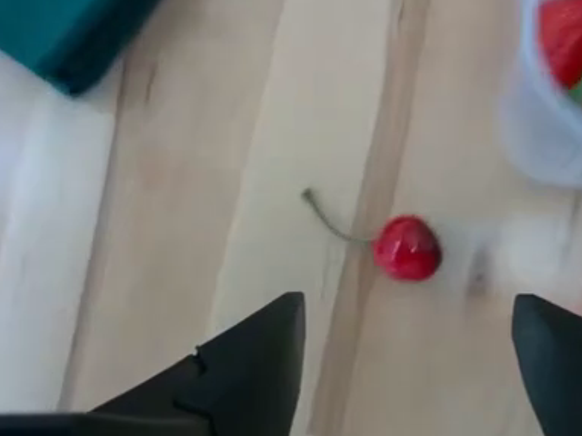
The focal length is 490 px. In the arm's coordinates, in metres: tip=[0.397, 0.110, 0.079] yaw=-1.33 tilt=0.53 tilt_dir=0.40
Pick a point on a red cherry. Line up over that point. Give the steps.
Red cherry: at (408, 251)
Going straight down, the gripper lands at: (413, 314)
Offset right in the image ≈ -0.002 m
Offset up in the image ≈ 0.021 m
Image right, in the arm's axes = (cos(yaw), sin(yaw)) = (cos(-1.33), sin(-1.33)) = (0.238, -0.971)
Image up, in the arm's axes = (-sin(yaw), cos(yaw)) = (0.971, 0.238)
Move = offset right * image right + offset up * image up = -0.002 * (0.238, -0.971) + 0.021 * (0.971, 0.238) = (0.020, 0.007) m
New position = tip + move = (0.397, 0.110) + (0.020, 0.007) = (0.417, 0.117) m
Length of the move = sqrt(0.020^2 + 0.007^2) = 0.021 m
Lined up already (within 0.02 m)? 0.021 >= 0.02, so no
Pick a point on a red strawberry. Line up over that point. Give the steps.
Red strawberry: at (579, 18)
Going straight down, the gripper lands at: (413, 314)
Offset right in the image ≈ 0.053 m
Offset up in the image ≈ 0.089 m
Image right, in the arm's axes = (cos(yaw), sin(yaw)) = (cos(-1.33), sin(-1.33)) = (0.238, -0.971)
Image up, in the arm's axes = (-sin(yaw), cos(yaw)) = (0.971, 0.238)
Move = offset right * image right + offset up * image up = 0.053 * (0.238, -0.971) + 0.089 * (0.971, 0.238) = (0.099, -0.030) m
New position = tip + move = (0.397, 0.110) + (0.099, -0.030) = (0.496, 0.080) m
Length of the move = sqrt(0.099^2 + (-0.030)^2) = 0.103 m
Lined up already (within 0.02 m)? 0.103 >= 0.02, so no
